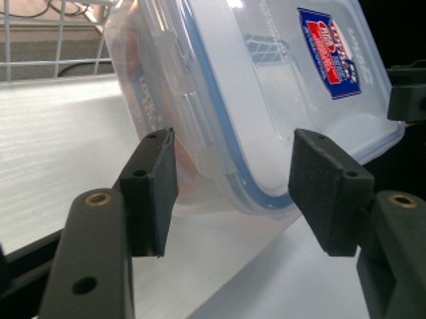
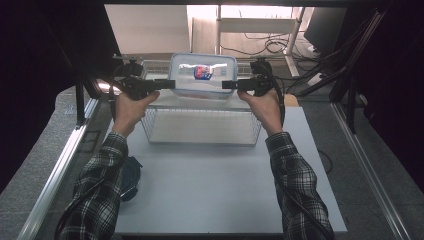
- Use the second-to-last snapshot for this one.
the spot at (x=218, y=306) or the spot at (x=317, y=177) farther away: the spot at (x=218, y=306)
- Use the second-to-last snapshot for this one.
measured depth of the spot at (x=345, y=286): 448 mm
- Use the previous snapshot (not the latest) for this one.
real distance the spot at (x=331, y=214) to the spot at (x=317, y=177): 14 mm
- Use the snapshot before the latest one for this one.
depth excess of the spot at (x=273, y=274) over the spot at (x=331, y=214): 323 mm
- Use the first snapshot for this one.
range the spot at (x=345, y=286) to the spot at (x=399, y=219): 458 mm
